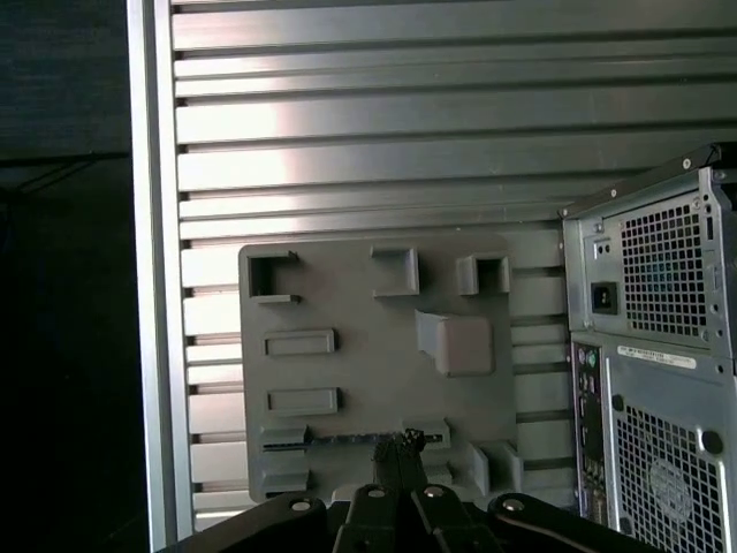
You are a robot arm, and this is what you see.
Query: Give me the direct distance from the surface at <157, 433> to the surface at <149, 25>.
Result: 0.341 m
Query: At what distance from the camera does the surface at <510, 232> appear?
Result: 0.382 m
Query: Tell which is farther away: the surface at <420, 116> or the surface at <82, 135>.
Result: The surface at <82, 135>
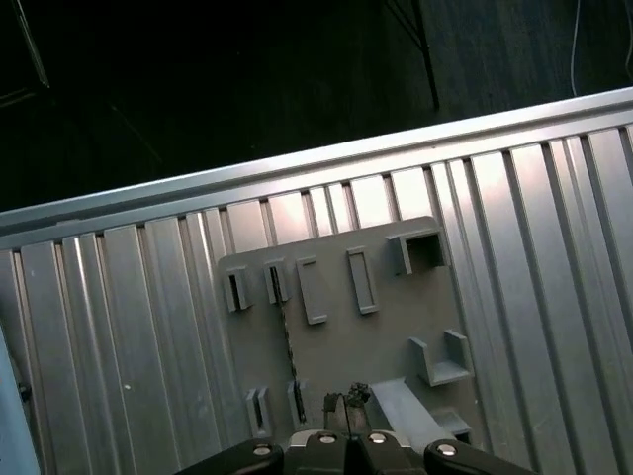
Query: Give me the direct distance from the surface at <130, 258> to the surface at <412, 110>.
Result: 1.076 m
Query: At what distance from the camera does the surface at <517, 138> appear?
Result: 0.380 m
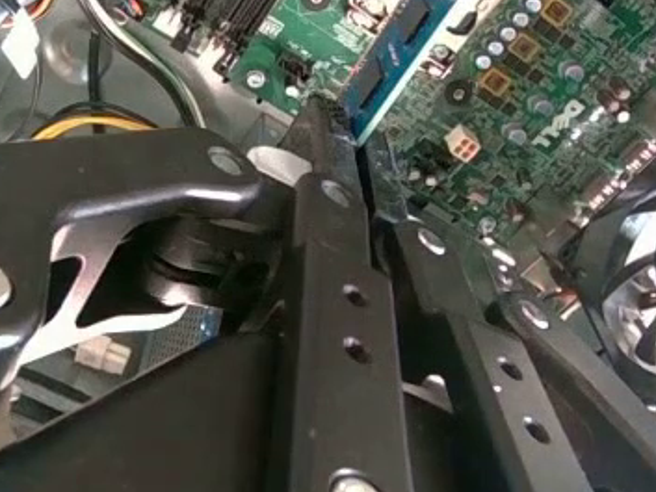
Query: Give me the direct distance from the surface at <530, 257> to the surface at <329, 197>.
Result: 0.238 m
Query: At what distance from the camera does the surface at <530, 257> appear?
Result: 0.343 m
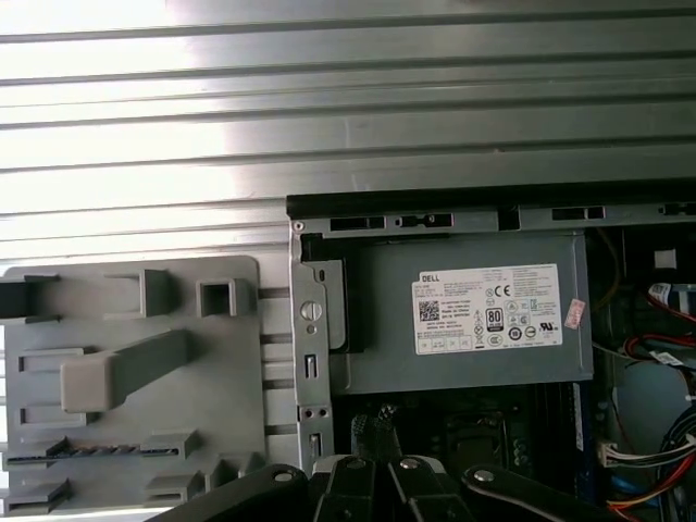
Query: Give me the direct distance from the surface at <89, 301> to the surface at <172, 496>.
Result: 0.177 m
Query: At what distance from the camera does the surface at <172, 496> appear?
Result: 0.346 m
